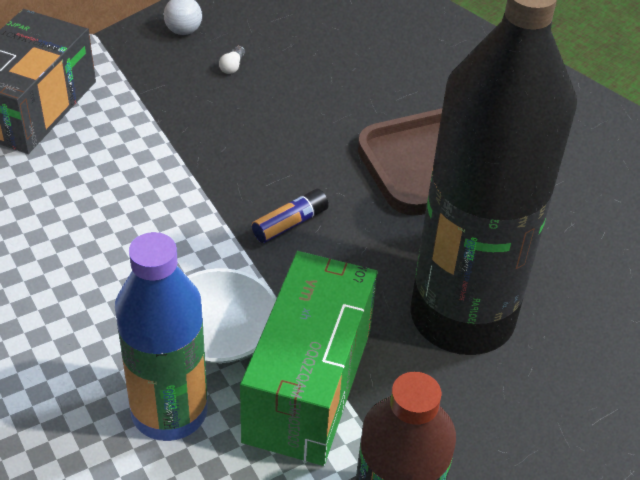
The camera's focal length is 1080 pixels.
Between the bottle at (162,341) and the ball at (182,16), how far is it?
Answer: about 19.7 in
Note to self: check how much farther the battery at (290,215) is from the camera than the bottle at (162,341).
Answer: about 9.0 in
How far does the camera sit from the spot at pixel (1,101)?
Answer: about 37.8 in
What's the camera depth reading for the ball at (182,16)?
Answer: about 43.6 in
For this image, determine the depth of the spot at pixel (299,392).
Answer: about 29.0 in
Depth estimate for the spot at pixel (331,233), please.
Answer: about 37.3 in
Could you estimate how far the spot at pixel (209,244) is from the camera?
Answer: about 36.6 in
Camera distance of the spot at pixel (515,300)?
Answer: about 32.7 in
